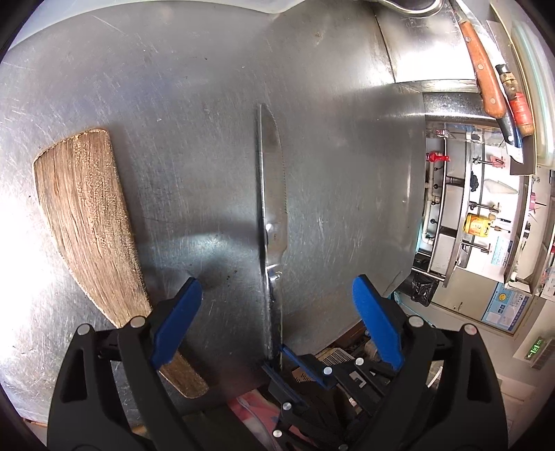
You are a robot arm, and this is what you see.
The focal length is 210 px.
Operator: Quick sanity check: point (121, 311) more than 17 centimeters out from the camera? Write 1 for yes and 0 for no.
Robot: 0
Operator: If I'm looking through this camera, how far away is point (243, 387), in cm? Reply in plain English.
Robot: The estimated depth of point (243, 387) from the camera is 16.1 centimeters.
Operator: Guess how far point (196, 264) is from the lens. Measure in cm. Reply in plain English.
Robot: Point (196, 264) has a depth from the camera of 11.6 centimeters.
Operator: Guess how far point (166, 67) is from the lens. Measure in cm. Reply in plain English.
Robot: Measured from the camera, point (166, 67) is 7.9 centimeters away.
